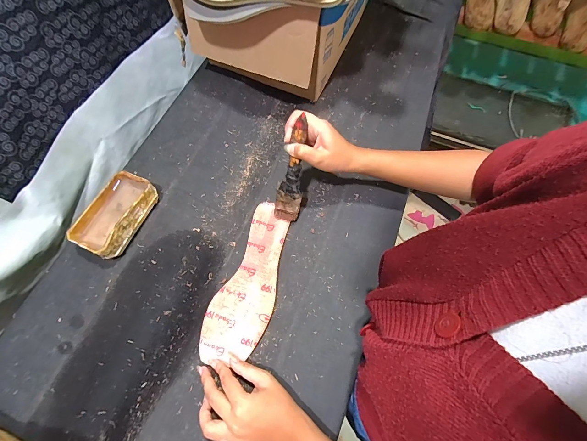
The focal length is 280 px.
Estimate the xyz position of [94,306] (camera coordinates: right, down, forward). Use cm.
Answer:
(-28.2, 12.2, 39.9)

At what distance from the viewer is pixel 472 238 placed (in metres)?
0.223

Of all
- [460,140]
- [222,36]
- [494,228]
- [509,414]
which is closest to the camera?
[509,414]

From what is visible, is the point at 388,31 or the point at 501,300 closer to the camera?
the point at 501,300

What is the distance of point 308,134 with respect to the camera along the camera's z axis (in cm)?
37.1

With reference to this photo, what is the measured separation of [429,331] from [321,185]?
30.2cm

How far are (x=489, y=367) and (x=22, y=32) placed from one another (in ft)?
2.443

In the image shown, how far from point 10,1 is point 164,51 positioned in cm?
31.3

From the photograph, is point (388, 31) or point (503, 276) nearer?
point (503, 276)

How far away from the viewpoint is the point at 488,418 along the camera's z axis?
165mm

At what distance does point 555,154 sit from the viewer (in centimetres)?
21.7

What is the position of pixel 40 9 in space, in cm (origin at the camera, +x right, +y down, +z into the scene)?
(-41.9, -34.8, 46.6)

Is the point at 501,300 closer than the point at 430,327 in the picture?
Yes

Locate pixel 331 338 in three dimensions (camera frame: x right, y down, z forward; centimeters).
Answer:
(5.2, 16.1, 38.5)

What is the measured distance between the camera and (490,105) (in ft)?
2.893

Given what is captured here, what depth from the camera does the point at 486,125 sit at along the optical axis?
33.47 inches

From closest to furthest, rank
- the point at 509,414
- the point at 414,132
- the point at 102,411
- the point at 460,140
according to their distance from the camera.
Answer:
1. the point at 509,414
2. the point at 102,411
3. the point at 414,132
4. the point at 460,140

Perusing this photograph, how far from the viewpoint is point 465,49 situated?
1.001 m

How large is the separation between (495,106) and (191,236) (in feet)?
3.217

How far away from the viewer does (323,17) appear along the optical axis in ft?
1.298

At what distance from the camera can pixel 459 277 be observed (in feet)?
0.717

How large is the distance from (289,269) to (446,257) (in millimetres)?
234

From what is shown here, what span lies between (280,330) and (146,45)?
709 mm
